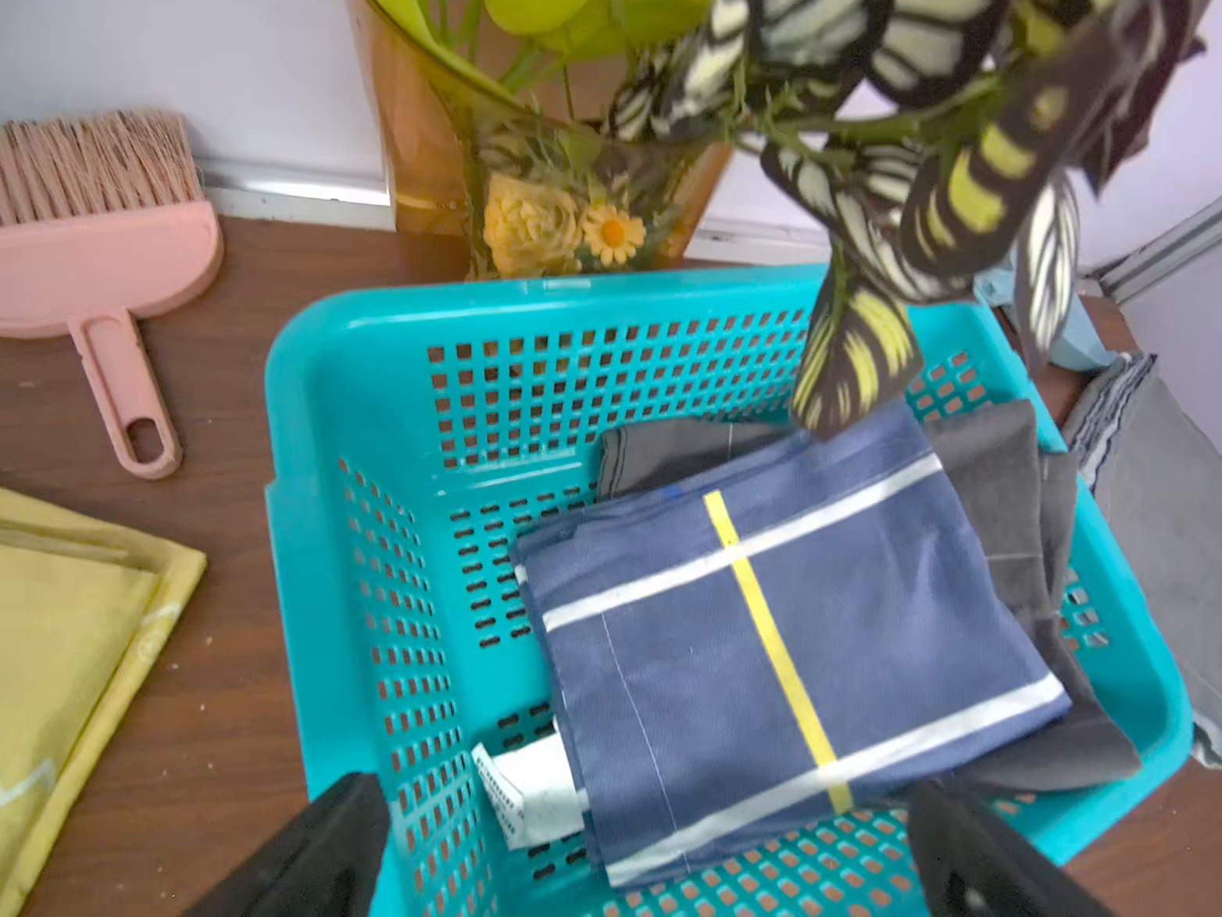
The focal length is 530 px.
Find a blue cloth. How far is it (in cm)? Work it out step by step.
Location: (699, 771)
Endpoints: (557, 721), (984, 563)
Apparent size = √((984 − 557)² + (721 − 563)²) = 455 px
Physical size ≈ 21.2 cm
Depth = focal length × physical size / apparent size = 530 × 21.2 / 455 = 24.7 cm
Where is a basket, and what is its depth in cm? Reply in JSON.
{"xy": [449, 397], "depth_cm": 22.9}
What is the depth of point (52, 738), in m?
0.189
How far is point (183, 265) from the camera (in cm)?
27.0
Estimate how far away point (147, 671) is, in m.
0.211
